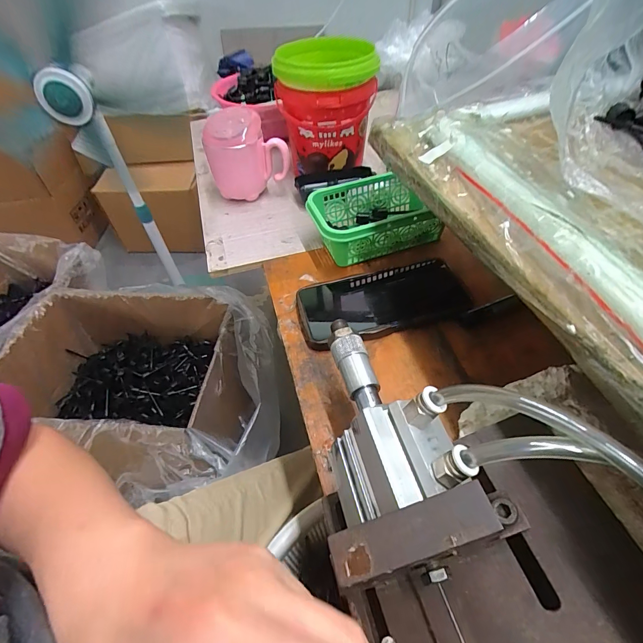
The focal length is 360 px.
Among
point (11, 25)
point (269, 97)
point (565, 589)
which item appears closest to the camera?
point (565, 589)

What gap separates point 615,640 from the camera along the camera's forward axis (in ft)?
0.518

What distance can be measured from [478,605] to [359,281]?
1.025 ft

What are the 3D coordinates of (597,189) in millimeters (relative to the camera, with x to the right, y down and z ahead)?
(165, -79, 213)

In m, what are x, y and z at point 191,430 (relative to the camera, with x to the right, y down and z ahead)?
(-0.211, 0.176, 0.573)

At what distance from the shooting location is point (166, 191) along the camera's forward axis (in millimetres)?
1420

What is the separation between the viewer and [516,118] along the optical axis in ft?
0.991

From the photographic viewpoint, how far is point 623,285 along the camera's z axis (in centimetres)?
15.6

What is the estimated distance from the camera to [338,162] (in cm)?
50.2

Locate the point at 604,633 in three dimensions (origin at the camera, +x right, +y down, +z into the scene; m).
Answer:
(0.128, 0.141, 0.160)

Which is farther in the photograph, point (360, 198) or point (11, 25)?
point (11, 25)

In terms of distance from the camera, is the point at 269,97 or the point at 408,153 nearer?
the point at 408,153

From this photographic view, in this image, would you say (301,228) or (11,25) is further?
(11,25)

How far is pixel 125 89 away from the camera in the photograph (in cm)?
183.1

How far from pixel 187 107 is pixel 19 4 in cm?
84.1

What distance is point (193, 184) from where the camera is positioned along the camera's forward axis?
1383mm

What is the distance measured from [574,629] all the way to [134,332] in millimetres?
935

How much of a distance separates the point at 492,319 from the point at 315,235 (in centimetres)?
22.9

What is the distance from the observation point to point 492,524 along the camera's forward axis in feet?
0.458

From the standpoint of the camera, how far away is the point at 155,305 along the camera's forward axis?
803mm

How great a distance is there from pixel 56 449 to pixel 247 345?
1.341 feet

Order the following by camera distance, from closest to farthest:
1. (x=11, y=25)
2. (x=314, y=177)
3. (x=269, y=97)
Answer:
(x=314, y=177) < (x=269, y=97) < (x=11, y=25)

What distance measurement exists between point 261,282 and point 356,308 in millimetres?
1028
